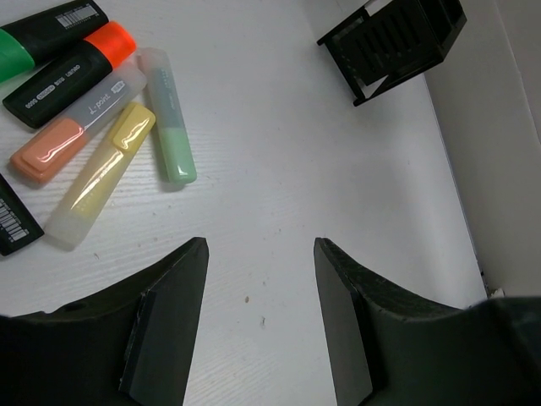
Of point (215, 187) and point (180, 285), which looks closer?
point (180, 285)

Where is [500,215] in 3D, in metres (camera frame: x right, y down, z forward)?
(0.484, 0.016, 0.695)

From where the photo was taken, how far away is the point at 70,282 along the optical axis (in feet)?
0.70

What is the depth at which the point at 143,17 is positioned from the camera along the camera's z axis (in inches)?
11.32

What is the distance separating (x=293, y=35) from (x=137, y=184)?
296 mm

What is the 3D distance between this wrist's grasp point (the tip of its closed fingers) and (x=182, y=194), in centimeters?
14.9

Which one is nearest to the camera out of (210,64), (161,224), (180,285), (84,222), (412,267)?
(180,285)

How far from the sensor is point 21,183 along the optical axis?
0.679 ft

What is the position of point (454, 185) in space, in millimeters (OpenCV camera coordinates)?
(374, -46, 677)

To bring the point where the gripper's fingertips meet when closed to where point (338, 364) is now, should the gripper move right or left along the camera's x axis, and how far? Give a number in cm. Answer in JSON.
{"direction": "right", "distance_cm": 2.5}

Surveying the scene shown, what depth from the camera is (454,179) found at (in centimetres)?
68.5

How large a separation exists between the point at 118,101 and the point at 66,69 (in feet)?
0.12

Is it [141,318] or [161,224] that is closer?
[141,318]

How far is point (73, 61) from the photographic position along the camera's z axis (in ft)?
0.75

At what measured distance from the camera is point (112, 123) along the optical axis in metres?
0.25

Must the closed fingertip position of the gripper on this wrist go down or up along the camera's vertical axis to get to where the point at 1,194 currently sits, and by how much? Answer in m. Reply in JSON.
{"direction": "up", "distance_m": 0.024}

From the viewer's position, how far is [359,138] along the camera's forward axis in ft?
1.56

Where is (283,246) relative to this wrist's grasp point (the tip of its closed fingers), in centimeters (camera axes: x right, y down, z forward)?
(1.7, 2.3, 18.9)

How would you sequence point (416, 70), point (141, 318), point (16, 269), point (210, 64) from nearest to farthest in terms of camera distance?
point (141, 318) < point (16, 269) < point (210, 64) < point (416, 70)

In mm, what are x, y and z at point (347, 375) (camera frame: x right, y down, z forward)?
(19, 43, 85)

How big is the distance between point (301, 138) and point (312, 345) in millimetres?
230

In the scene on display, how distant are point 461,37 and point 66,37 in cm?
75.2

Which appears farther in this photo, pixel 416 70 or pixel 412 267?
pixel 412 267

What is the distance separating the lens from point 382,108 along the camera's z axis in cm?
54.0

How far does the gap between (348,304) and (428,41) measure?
0.41 m

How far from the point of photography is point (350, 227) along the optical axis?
41.8 centimetres

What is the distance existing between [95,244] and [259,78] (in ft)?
0.80
